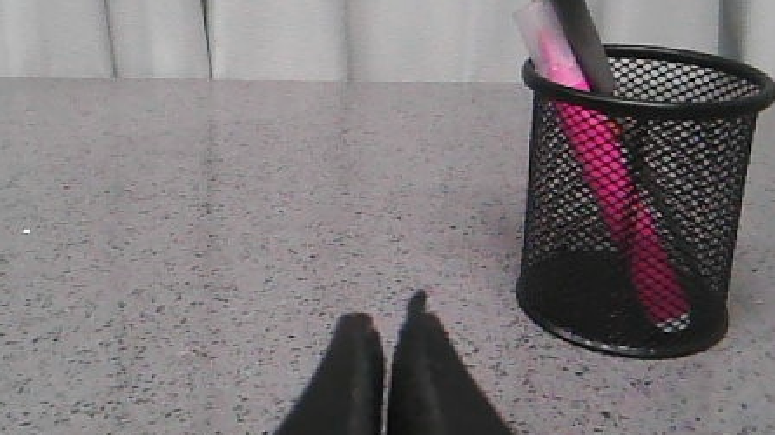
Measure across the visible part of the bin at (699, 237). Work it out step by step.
Real span ≈ 12.4 cm
Edge pixels: (631, 355), (651, 47)
Span in pixels = sqrt((651 - 631)^2 + (355 - 47)^2) = 309 px
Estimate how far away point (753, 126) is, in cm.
29.6
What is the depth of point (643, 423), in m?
0.275
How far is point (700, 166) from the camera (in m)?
0.287
